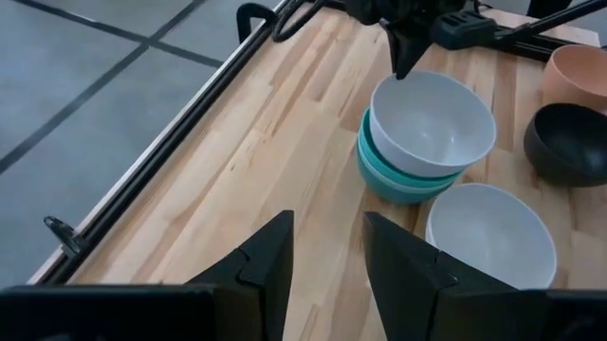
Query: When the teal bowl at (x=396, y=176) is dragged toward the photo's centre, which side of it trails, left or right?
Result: right
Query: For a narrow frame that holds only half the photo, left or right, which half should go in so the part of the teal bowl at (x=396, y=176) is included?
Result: right
